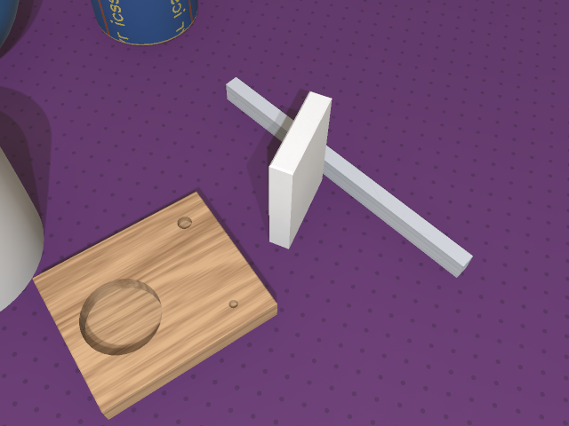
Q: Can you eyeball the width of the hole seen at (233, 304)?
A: 0.4cm
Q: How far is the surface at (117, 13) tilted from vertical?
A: 0 degrees
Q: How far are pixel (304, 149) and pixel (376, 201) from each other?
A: 7.1cm
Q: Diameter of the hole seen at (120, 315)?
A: 3.8cm
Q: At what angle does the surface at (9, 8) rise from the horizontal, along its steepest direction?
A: 76 degrees
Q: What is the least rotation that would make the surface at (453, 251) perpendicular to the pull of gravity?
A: 1 degree
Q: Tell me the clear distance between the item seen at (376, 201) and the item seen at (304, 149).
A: 0.4cm
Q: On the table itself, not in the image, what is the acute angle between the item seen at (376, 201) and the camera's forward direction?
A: 48 degrees
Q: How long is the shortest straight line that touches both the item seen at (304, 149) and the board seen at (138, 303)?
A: 1.9cm
